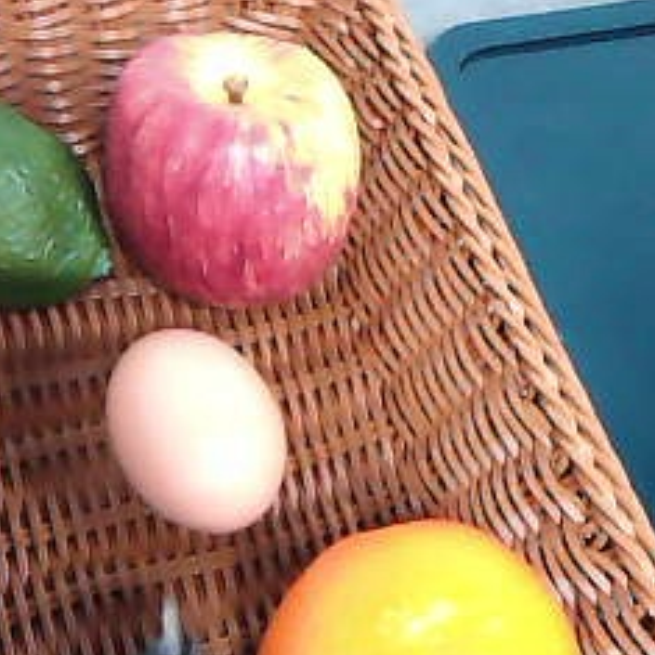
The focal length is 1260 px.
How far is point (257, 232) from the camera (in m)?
0.337
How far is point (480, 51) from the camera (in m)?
0.461
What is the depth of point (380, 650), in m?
0.283
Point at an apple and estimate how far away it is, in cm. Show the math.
Location: (229, 154)
Edges: (231, 34), (231, 305)
Span in the image = 305 − 34 = 271 px
True span ≈ 7.4 cm
Distance = focal length × true span / span in the image = 1260 × 7.4 / 271 = 34.4 cm
